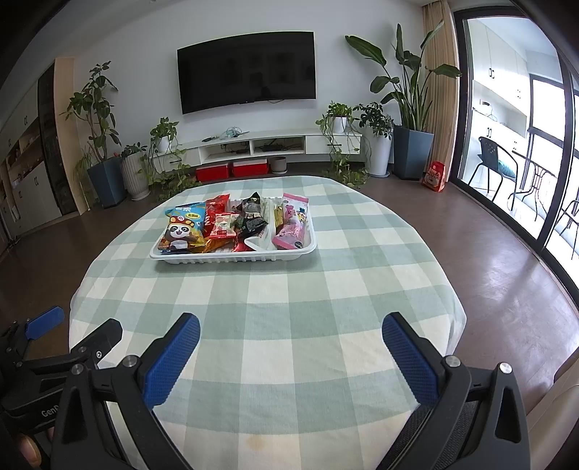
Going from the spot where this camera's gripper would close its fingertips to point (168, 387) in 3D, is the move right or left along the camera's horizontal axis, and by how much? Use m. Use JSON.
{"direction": "left", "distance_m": 0.051}

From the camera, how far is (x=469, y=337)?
0.69 meters

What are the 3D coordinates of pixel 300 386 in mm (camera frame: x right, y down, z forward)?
(8, 130, 185)

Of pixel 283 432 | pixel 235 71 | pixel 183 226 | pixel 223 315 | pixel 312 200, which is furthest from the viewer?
pixel 235 71

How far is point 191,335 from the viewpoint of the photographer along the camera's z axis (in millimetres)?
98

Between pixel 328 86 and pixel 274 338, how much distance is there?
92.30 inches

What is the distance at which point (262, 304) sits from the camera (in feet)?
0.88

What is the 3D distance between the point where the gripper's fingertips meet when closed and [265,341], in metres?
0.12

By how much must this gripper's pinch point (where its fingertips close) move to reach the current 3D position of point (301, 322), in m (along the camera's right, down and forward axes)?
(0.011, 0.045, 0.116)

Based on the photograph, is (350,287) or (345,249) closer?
(350,287)

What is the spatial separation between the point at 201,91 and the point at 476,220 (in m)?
2.81

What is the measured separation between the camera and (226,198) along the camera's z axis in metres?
0.41

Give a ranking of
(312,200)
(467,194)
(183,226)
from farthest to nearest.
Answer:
(467,194)
(312,200)
(183,226)

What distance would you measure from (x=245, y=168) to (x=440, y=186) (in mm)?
2000

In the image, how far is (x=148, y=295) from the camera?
28.1 cm

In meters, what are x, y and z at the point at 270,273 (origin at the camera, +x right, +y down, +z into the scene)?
(-0.030, 0.031, 0.312)

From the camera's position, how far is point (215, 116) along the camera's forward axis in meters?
1.82

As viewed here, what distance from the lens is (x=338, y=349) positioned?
216 millimetres

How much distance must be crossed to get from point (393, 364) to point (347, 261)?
0.559 feet

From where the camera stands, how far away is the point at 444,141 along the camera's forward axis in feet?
5.96

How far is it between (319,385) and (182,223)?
0.30m

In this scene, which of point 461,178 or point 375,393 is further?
point 461,178

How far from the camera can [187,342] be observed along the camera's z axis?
0.304 ft

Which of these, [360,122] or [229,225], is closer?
[229,225]

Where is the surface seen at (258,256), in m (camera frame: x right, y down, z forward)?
(-0.048, 0.007, 0.323)

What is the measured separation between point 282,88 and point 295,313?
2.20m

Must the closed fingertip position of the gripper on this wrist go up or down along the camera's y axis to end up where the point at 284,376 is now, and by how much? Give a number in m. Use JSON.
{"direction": "down", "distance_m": 0.087}
